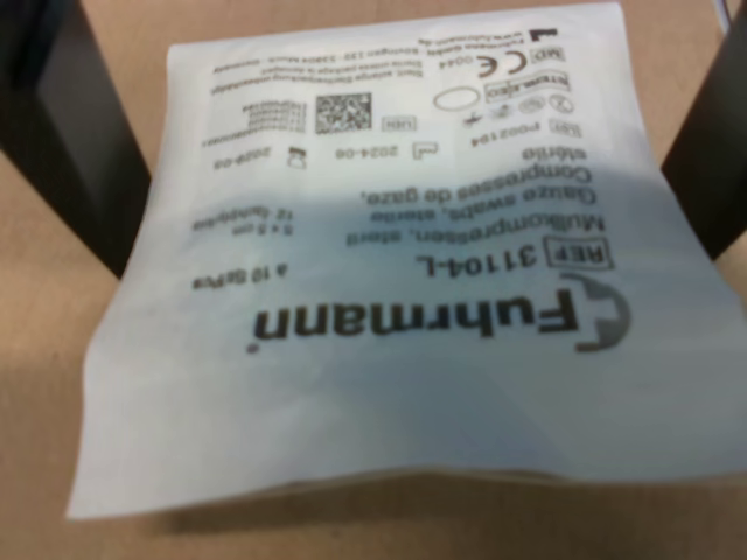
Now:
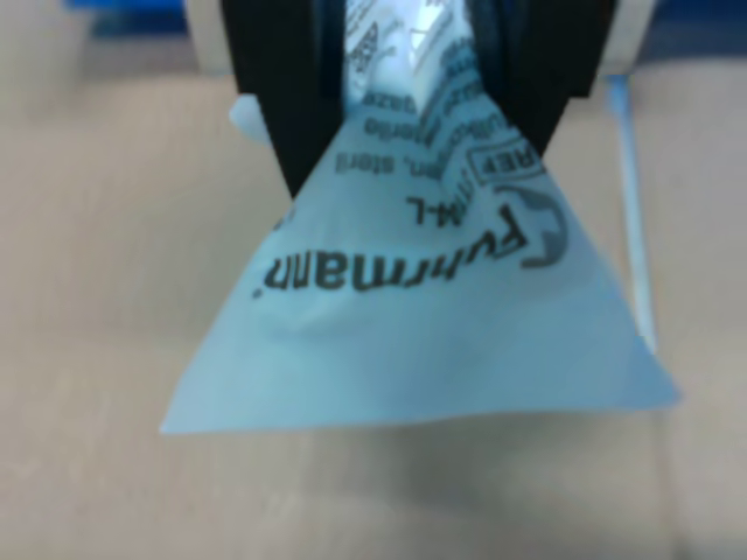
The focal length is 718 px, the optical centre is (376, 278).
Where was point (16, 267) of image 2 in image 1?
out of view
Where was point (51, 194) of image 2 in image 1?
out of view
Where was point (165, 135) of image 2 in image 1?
out of view
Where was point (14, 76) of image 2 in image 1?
out of view
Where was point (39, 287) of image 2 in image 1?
out of view
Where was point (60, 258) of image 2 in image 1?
out of view
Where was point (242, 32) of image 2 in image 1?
moved
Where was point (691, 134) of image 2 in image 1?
out of view
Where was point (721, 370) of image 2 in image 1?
out of view
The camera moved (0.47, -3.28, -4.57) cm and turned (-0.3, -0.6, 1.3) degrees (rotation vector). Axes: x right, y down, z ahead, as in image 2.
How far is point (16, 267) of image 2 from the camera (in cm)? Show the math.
Same point in image 1: out of view, so can't triangulate
Depth by eye: about 20.3 cm
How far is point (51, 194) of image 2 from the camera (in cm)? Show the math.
Same point in image 1: out of view, so can't triangulate
Depth by eye: about 21.8 cm
